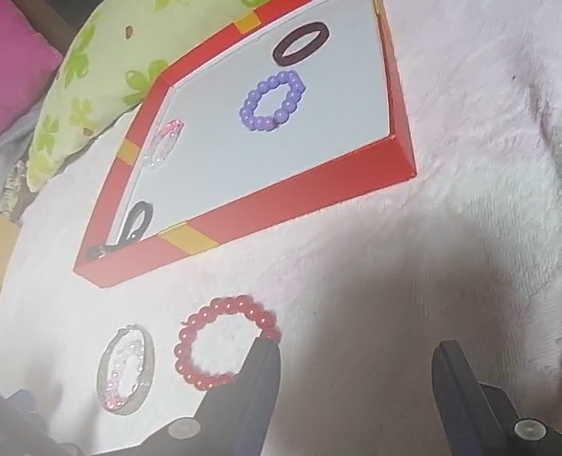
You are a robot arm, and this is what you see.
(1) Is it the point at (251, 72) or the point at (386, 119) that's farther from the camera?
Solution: The point at (251, 72)
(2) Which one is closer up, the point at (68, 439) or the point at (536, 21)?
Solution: The point at (536, 21)
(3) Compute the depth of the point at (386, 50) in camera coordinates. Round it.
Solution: 23 centimeters
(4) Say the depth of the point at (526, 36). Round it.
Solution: 21 centimeters
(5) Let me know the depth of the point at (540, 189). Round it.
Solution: 16 centimeters
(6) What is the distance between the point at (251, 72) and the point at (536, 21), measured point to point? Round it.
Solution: 24 centimeters
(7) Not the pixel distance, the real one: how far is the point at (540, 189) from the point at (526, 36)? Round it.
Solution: 12 centimeters
